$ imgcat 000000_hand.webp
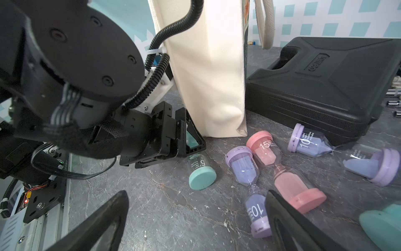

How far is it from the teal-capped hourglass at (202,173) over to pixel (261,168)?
Approx. 10.1 centimeters

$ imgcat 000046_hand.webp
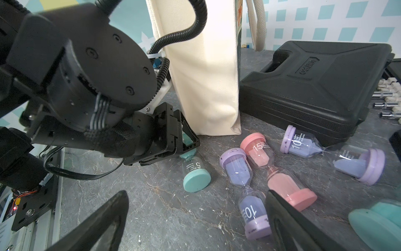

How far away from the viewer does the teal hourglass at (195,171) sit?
Approx. 20.8 centimeters

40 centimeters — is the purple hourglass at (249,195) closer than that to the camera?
Yes

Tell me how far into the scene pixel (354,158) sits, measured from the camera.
Approx. 17.3 centimeters

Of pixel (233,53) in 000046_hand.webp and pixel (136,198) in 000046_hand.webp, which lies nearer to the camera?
Pixel (233,53) in 000046_hand.webp

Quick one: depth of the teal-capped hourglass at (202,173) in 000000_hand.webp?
Approx. 20.4 centimeters

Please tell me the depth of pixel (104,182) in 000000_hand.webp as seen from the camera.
Approx. 29.4 centimeters

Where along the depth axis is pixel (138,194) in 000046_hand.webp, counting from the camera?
Approx. 25.2 centimeters

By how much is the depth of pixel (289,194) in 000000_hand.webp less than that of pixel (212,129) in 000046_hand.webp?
12.2 centimeters

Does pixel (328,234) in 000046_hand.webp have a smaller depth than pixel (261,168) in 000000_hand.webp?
Yes

